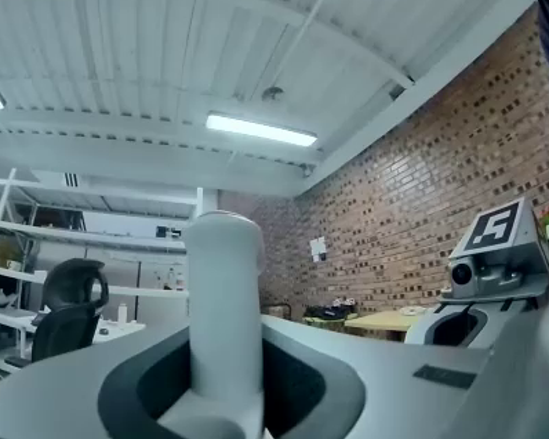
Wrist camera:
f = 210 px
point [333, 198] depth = 2.84 metres
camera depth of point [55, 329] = 0.30 metres
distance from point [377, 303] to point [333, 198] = 1.39 metres
